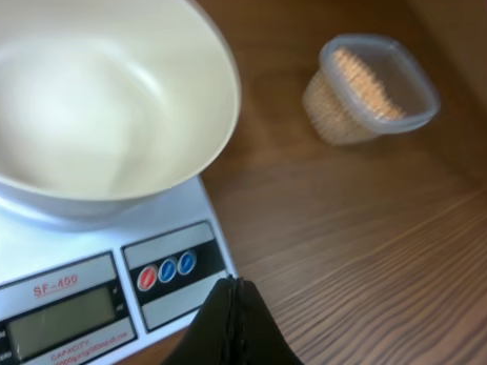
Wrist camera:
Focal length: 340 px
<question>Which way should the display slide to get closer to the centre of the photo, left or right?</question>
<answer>right</answer>
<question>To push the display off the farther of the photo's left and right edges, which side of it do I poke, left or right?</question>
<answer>left</answer>
